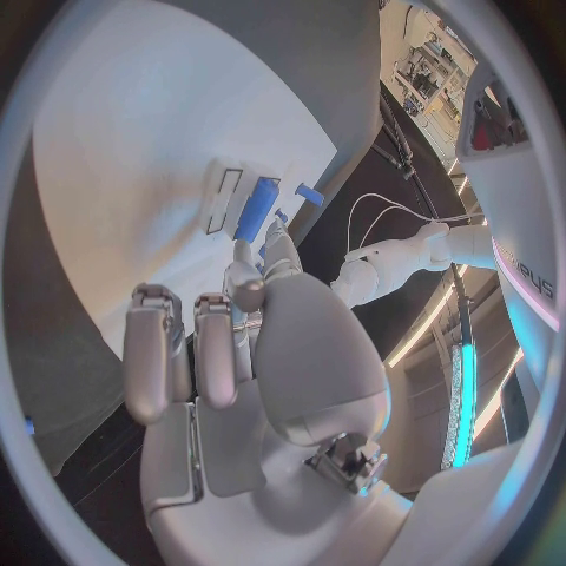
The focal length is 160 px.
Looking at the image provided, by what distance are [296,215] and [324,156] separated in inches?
5.44

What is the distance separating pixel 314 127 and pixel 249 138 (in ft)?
0.338

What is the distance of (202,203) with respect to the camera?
0.119 m

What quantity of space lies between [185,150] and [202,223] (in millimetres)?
61

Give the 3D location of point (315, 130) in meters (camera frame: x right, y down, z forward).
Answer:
(0.048, -0.154, 0.162)

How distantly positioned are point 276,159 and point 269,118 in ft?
0.160

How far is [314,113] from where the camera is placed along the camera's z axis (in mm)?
136

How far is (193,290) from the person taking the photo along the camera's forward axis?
0.692ft

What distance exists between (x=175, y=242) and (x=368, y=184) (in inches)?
27.95

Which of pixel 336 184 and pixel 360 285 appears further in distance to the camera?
pixel 336 184

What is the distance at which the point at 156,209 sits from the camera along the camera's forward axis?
8.5 centimetres

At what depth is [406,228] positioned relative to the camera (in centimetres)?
53.7

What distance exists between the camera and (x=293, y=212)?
1.055 feet

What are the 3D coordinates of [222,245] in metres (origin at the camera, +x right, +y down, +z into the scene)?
(-0.070, -0.038, 0.194)

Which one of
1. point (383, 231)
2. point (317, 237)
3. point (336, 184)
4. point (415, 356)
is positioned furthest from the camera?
point (415, 356)

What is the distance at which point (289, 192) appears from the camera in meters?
0.237

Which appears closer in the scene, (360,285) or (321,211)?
(360,285)

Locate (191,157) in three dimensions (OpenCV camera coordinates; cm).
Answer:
(-5.6, -6.5, 8.2)

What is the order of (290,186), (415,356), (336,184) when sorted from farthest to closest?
1. (415,356)
2. (336,184)
3. (290,186)

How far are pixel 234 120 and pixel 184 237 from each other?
0.294 ft

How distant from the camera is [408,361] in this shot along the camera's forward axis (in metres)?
2.465

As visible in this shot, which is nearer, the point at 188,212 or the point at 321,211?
the point at 188,212

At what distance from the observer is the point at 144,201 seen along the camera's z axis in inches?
2.89
